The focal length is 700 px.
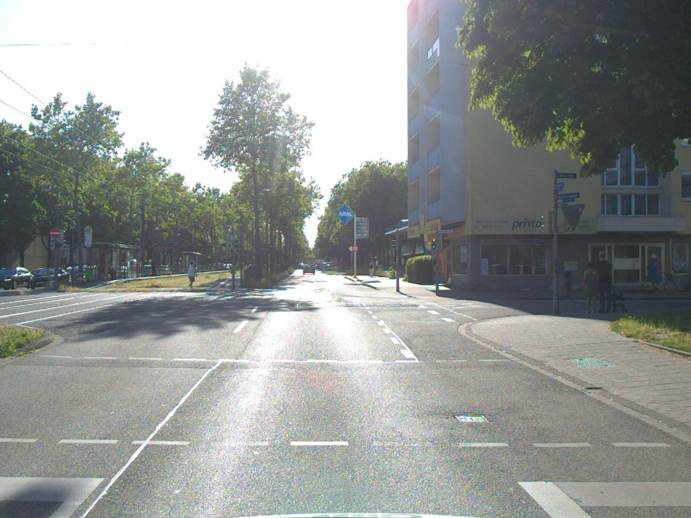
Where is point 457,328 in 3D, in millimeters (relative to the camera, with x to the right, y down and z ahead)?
(2600, 1543, 16283)

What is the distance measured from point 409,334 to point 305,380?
612cm

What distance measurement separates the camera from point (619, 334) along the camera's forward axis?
13.1 m

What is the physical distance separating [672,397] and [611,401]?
26.2 inches

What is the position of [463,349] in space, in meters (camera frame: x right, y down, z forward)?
(2.09, 1.53, 12.47)

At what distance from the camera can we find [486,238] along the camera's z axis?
133ft

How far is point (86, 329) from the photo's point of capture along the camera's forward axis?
1527 cm

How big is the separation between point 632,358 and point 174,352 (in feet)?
23.9

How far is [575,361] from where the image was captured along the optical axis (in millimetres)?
10676

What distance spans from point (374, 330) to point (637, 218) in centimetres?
2817

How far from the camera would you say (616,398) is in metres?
8.07

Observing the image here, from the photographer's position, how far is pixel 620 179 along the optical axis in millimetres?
41320

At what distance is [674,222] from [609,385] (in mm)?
34166

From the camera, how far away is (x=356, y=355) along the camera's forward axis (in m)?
11.7

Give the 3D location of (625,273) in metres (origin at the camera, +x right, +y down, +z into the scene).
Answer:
(17.10, 0.83, 43.01)

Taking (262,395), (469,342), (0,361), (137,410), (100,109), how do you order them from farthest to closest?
(100,109)
(469,342)
(0,361)
(262,395)
(137,410)

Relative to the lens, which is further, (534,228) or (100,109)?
(100,109)

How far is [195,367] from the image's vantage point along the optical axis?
1013cm

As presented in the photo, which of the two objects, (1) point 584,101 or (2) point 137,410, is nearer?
(2) point 137,410

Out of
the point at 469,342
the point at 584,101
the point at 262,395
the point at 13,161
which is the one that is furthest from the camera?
the point at 13,161

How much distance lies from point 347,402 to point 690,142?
15.8m

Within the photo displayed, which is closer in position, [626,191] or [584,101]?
[584,101]

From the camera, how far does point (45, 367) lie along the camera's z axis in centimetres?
985
